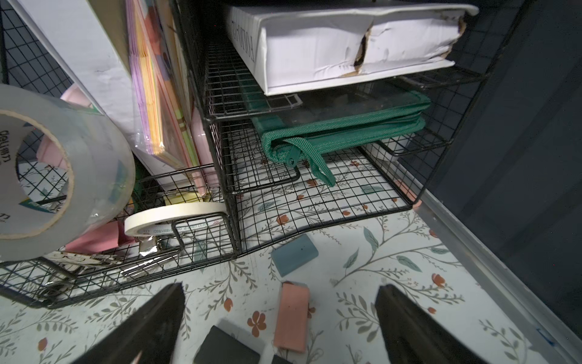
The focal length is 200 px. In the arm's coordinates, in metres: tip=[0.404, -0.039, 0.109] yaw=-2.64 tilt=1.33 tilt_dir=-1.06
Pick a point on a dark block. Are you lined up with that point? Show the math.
Dark block: at (224, 346)
Going straight down, the gripper lands at: (286, 349)
Error right in the image: about -0.048 m
Error up in the image: about 0.001 m
Image right, in the arm's axes = (cos(yaw), sin(yaw)) = (cos(-2.64), sin(-2.64)) = (-0.877, -0.481)
Image up, in the arm's axes = (-sin(yaw), cos(yaw)) = (0.481, -0.877)
Move = error right * image right + error up * image up = -0.048 * (-0.877, -0.481) + 0.001 * (0.481, -0.877) = (0.043, 0.022) m
New position = tip + move = (0.404, -0.039) + (0.043, 0.022) = (0.447, -0.017) m
Length of the move = sqrt(0.043^2 + 0.022^2) = 0.048 m
Lined up (within 0.02 m)? 0.048 >= 0.02, so no
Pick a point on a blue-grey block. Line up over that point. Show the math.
Blue-grey block: at (294, 255)
Going straight down, the gripper lands at: (286, 349)
Error right in the image: about 0.008 m
Error up in the image: about 0.072 m
Image right, in the arm's axes = (cos(yaw), sin(yaw)) = (cos(-2.64), sin(-2.64)) = (-0.877, -0.481)
Image up, in the arm's axes = (-sin(yaw), cos(yaw)) = (0.481, -0.877)
Move = error right * image right + error up * image up = 0.008 * (-0.877, -0.481) + 0.072 * (0.481, -0.877) = (0.028, -0.067) m
New position = tip + move = (0.404, -0.039) + (0.028, -0.067) = (0.432, -0.106) m
Length of the move = sqrt(0.028^2 + (-0.067)^2) = 0.073 m
Lined up before moving (within 0.02 m)? 0.073 >= 0.02, so no
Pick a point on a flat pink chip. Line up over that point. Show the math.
Flat pink chip: at (291, 315)
Going straight down, the gripper lands at: (286, 349)
Error right in the image: about 0.003 m
Error up in the image: about 0.021 m
Image right, in the arm's axes = (cos(yaw), sin(yaw)) = (cos(-2.64), sin(-2.64)) = (-0.877, -0.481)
Image up, in the arm's axes = (-sin(yaw), cos(yaw)) = (0.481, -0.877)
Move = error right * image right + error up * image up = 0.003 * (-0.877, -0.481) + 0.021 * (0.481, -0.877) = (0.007, -0.020) m
New position = tip + move = (0.404, -0.039) + (0.007, -0.020) = (0.411, -0.059) m
Length of the move = sqrt(0.007^2 + (-0.020)^2) = 0.021 m
Lined up before moving (within 0.02 m)? 0.021 >= 0.02, so no
